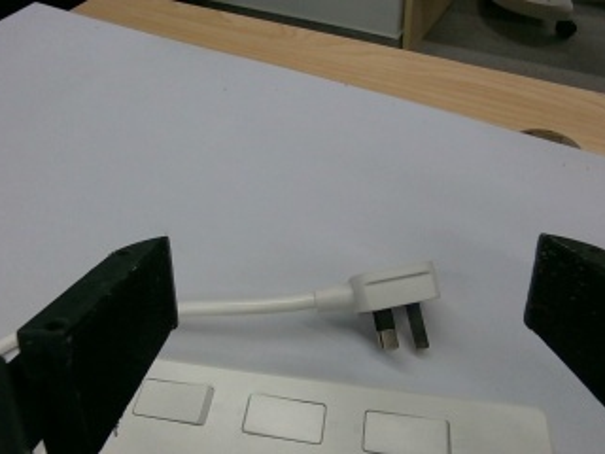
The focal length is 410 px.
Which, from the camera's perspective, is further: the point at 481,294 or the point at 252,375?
the point at 481,294

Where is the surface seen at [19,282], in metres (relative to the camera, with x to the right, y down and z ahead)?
(-0.157, 0.031, 0.233)

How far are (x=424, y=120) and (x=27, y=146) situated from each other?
0.953ft

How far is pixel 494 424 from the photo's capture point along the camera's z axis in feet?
0.462

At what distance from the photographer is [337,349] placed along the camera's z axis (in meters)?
0.189

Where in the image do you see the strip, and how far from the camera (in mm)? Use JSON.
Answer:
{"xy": [322, 419], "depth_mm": 148}

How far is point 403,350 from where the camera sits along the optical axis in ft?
0.607

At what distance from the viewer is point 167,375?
16.5 cm

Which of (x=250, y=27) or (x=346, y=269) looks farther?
(x=250, y=27)

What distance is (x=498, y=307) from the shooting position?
193 millimetres

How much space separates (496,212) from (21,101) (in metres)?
0.377

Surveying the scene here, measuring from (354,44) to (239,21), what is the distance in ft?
0.440

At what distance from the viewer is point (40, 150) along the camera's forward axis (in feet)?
1.001

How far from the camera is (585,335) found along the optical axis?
8.0 centimetres

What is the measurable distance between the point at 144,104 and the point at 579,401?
1.091 ft

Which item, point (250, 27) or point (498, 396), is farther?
point (250, 27)

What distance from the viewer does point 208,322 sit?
20.4 cm

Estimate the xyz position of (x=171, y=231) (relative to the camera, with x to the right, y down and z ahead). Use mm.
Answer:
(-77, 3, 243)
